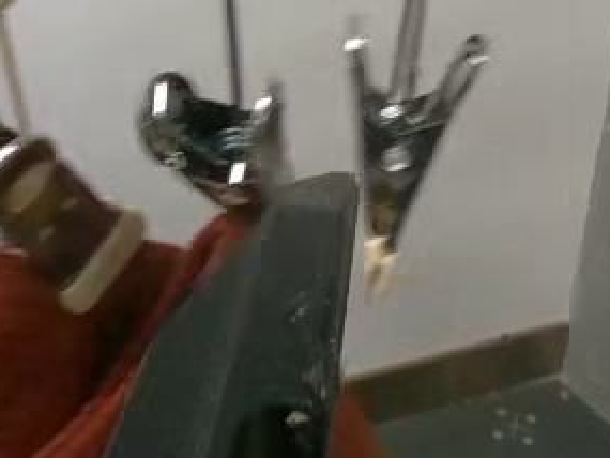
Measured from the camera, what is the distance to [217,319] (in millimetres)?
73

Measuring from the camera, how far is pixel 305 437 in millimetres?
67

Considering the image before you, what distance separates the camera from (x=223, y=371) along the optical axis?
0.068 m

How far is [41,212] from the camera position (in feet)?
0.596

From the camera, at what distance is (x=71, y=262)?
0.187 metres

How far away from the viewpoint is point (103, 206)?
0.191 m
